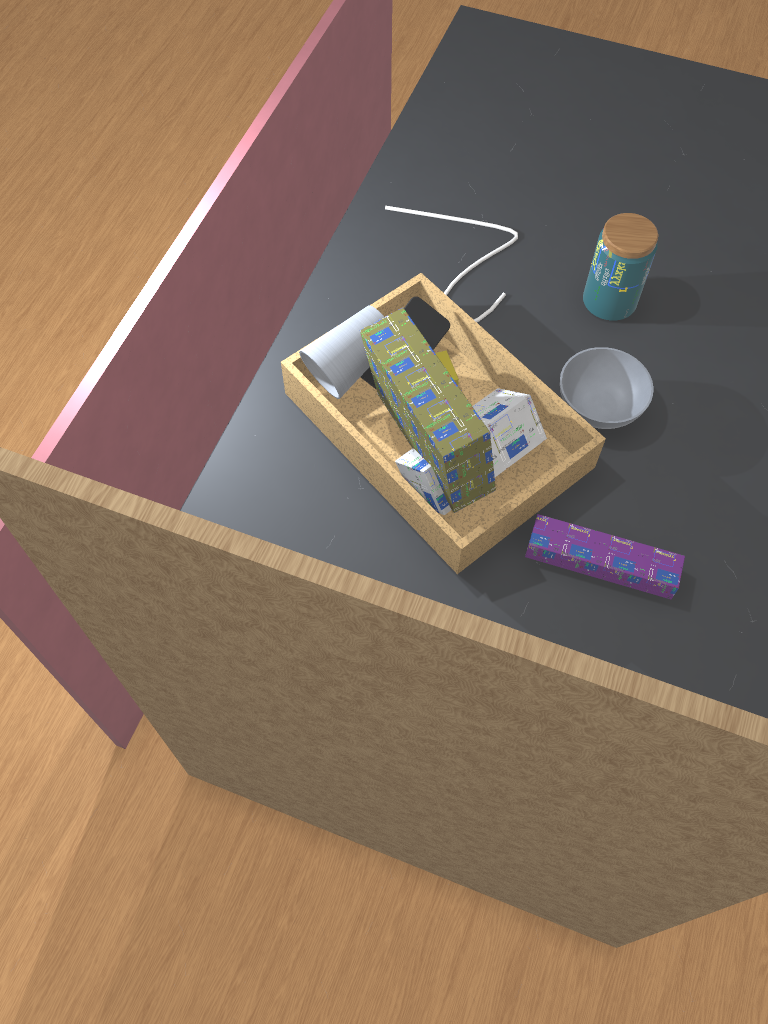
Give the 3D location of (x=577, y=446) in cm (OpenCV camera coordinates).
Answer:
(26.9, -9.1, 133.8)

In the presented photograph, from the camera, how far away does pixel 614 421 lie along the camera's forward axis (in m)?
1.330

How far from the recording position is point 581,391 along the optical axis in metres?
1.412

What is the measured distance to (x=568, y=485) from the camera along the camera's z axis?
133.0cm

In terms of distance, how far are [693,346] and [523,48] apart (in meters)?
0.728

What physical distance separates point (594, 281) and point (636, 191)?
0.947 ft

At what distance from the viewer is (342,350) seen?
4.225 ft

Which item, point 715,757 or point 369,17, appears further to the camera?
point 369,17

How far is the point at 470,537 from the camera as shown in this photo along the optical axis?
3.996 feet

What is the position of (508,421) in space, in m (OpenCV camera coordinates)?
(0.166, -0.121, 1.281)

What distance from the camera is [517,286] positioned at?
59.64 inches

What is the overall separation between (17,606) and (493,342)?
0.746 m

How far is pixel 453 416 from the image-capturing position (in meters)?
1.144

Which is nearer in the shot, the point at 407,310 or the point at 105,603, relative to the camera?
the point at 105,603

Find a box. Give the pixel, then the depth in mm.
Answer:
(605, 556), 1248 mm

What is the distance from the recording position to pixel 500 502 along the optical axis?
1.325 metres

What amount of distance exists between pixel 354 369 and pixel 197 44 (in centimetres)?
202.4

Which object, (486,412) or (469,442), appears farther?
(486,412)
